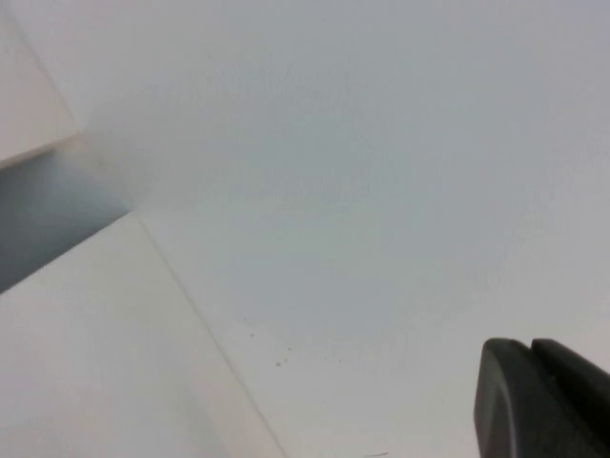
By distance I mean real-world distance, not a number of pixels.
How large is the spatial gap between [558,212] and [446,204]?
88 millimetres

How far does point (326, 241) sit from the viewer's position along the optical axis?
0.561 meters

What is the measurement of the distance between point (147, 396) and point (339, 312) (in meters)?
0.213

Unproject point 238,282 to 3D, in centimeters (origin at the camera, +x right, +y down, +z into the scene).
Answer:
(-6.4, 4.7, 58.6)

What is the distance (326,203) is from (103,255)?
0.205 meters

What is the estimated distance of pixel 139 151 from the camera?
571 millimetres

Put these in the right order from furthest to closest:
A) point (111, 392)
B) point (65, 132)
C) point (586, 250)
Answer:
point (65, 132) → point (586, 250) → point (111, 392)

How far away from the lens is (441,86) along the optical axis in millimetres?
469

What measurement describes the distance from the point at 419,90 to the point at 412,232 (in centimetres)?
12.4

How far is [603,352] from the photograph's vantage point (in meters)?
0.503

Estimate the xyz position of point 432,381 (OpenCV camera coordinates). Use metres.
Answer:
(0.132, 0.145, 0.582)

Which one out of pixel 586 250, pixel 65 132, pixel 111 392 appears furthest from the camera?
pixel 65 132

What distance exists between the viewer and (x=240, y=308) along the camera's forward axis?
0.591 m

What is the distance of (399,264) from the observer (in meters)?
0.536

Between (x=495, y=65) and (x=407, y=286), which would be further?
(x=407, y=286)

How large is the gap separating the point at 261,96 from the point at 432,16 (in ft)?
0.545

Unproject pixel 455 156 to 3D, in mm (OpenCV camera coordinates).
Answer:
(128, -67, 479)

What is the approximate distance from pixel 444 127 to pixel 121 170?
0.314 m

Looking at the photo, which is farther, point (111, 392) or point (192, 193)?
point (192, 193)

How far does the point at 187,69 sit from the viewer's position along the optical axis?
55.2cm

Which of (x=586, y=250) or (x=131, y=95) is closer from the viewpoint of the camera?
(x=586, y=250)

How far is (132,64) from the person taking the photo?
55.8cm

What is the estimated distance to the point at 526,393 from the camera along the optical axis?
89 millimetres
